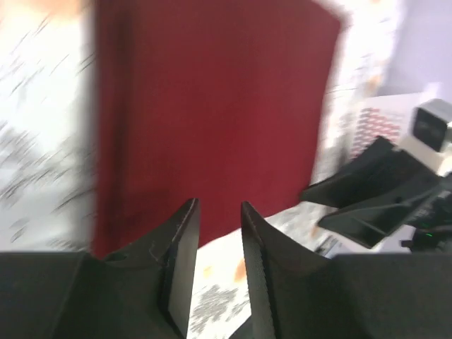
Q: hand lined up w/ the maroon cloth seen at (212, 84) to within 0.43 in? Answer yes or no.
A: no
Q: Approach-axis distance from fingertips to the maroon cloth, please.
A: approx. 3 in
